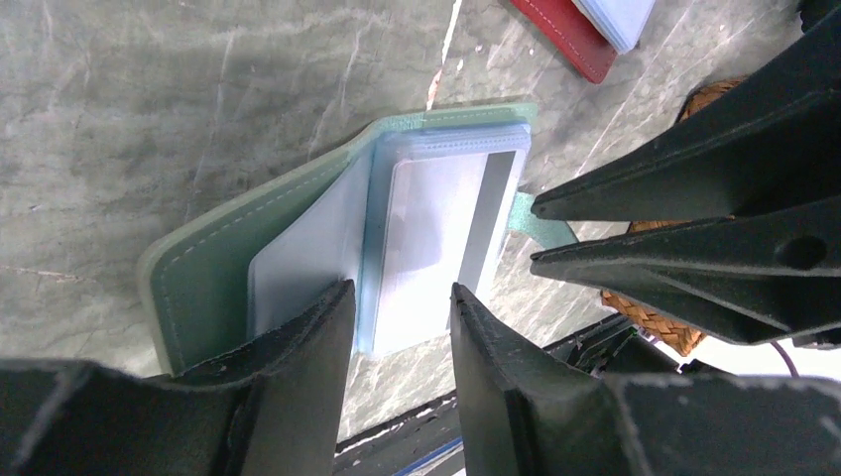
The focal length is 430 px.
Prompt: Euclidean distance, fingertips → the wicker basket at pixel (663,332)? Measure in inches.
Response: 10.9 in

